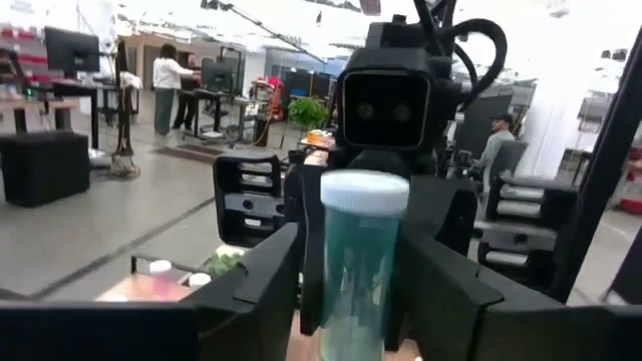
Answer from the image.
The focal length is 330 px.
the white cap @ (359, 192) len	24 millimeters
the white cap @ (359, 192) depth	90 millimeters
